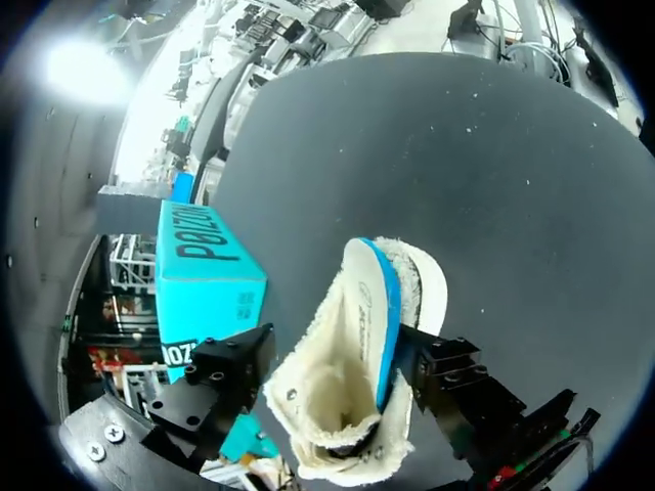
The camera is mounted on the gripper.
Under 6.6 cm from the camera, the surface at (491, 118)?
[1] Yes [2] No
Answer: 2
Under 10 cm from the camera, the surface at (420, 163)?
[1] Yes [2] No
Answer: 2
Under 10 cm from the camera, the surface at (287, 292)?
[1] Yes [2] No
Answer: 2
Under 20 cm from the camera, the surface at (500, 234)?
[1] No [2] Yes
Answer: 2
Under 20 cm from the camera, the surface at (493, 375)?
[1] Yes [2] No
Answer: 1
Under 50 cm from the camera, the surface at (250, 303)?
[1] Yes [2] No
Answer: 1
